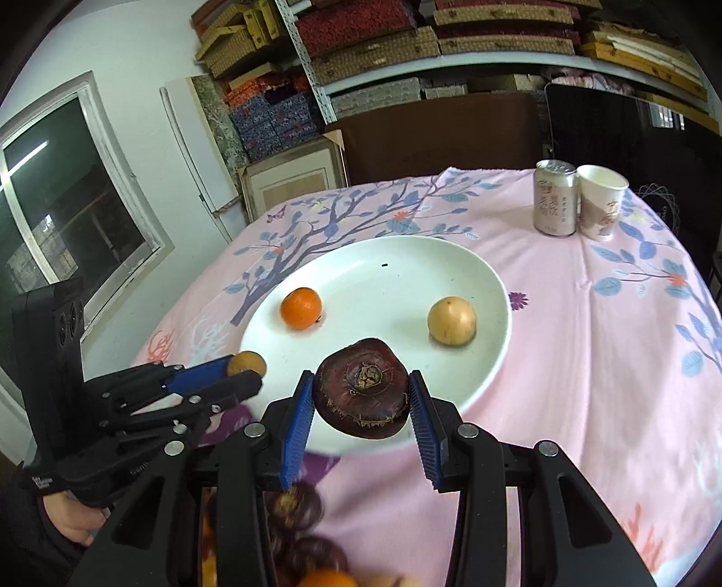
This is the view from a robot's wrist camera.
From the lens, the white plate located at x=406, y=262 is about 32.0 cm away.
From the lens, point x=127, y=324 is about 92.2 cm away.
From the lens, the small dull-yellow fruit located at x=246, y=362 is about 17.4 cm away.
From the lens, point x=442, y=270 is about 28.8 cm away.
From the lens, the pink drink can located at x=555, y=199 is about 25.7 cm away.
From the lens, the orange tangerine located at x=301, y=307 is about 27.2 cm away.
